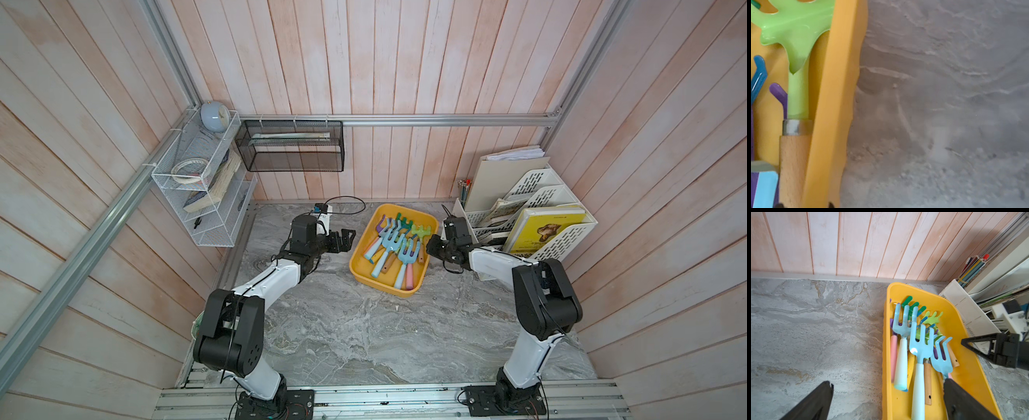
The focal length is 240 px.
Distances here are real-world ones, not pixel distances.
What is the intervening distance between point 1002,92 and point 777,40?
0.122 metres

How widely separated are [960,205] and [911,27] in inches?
3.48

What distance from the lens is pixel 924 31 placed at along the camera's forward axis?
14.7 centimetres

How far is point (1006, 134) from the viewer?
0.140 metres

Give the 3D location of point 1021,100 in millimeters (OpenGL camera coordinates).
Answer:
(56, 3, -140)

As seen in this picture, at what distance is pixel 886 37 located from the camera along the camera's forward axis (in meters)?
0.149

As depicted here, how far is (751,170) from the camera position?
0.390 feet

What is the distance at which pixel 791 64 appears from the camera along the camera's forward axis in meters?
0.134

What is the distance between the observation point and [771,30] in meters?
0.135

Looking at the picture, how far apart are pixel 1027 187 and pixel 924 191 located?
42mm

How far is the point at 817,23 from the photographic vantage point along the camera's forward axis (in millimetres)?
134

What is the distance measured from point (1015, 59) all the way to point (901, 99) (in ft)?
0.179

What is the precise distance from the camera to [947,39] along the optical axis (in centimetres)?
14.5

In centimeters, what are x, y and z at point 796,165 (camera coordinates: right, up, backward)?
(-4.7, -3.0, -12.1)

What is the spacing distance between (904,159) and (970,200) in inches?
1.28

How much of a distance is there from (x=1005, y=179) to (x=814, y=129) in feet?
0.317

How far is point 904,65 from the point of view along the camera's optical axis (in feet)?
0.482

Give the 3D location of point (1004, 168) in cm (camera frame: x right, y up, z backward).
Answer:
(4.8, -2.6, -13.9)
